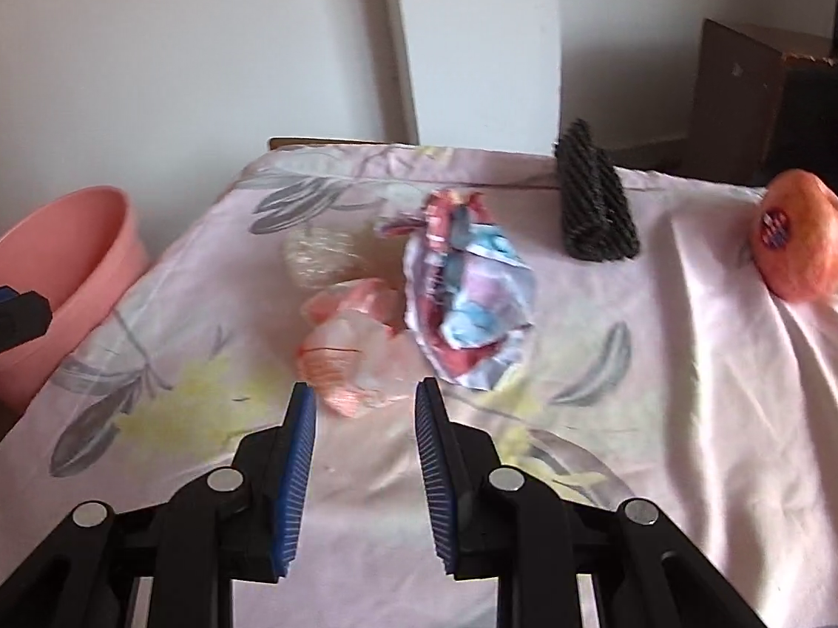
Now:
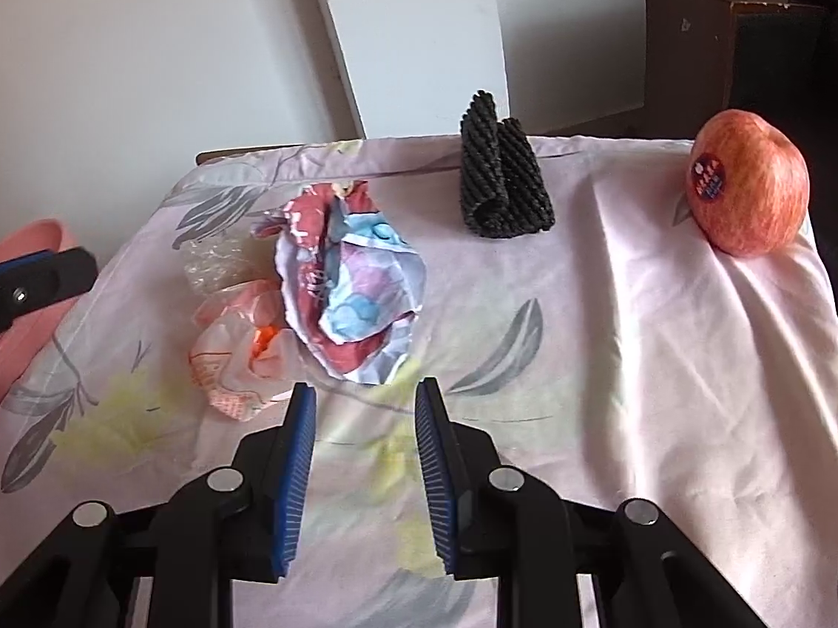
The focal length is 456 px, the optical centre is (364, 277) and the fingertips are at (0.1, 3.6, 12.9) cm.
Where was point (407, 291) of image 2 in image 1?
[522, 304]
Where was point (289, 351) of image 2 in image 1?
[412, 352]
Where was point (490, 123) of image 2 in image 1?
[590, 152]
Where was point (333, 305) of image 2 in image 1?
[453, 311]
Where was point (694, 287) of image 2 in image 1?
[753, 324]
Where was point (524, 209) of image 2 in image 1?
[615, 237]
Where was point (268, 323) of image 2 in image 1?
[385, 322]
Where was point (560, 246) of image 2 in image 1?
[642, 274]
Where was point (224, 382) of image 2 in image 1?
[356, 379]
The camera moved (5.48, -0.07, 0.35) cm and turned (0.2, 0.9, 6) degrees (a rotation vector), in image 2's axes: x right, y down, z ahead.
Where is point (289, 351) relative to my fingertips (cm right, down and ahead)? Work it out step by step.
Match in image 1: (412, 352)
Lens distortion: small
Without the rotation = (412, 352) rotated by (-0.2, -0.9, -6) degrees = (412, 348)
Shift in x = 412 - 289 = 123 px
Pixels from centre = 412 - 364 = 48 px
Depth = (focal length * move right - pixels from centre * move ahead) / shift = (456 * 5.48 - 48 * 0.35) / 123 = (2498.88 - 16.8) / 123 = 2482.08 / 123 = 20.2 cm
Right of the camera = (x - centre x) * depth / focal length = (289 - 364) * 20.2 / 456 = -3.3 cm
Down from the camera = (y - centre y) * depth / focal length = (351 - 277) * 20.2 / 456 = 3.3 cm
Offset = (right, down, depth) - fingertips = (-3.3, 3.3, 20.2) - (0.1, 3.6, 12.9) = (-3.4, -0.3, 7.3) cm
If I closed now, would that point be between the fingertips? no
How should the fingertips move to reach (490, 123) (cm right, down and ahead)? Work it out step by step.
Match in image 1: (590, 152)
Lens distortion: too large to triangulate
Estimated depth ≈ 25.2 cm
Right of the camera ≈ 7.4 cm
Down from the camera ≈ -9.1 cm
Offset = (right, down, depth) - fingertips = (7.4, -9.1, 25.2) - (0.1, 3.6, 12.9) = (7.3, -12.7, 12.3) cm
If I closed now, would that point be between the fingertips? no
